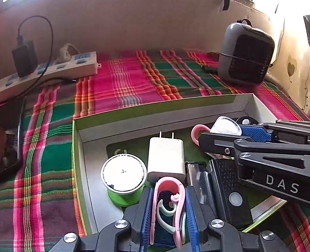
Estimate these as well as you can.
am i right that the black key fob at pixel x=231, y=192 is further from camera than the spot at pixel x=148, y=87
No
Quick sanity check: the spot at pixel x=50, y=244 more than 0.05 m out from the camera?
Yes
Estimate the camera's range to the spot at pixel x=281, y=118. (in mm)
It's roughly 261 mm from the lens.
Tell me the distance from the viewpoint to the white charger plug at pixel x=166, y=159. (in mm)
I'd say 144 mm.
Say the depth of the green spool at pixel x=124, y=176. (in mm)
Somewhere near 116 mm.
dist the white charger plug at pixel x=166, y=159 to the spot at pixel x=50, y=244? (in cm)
Approximately 13 cm.
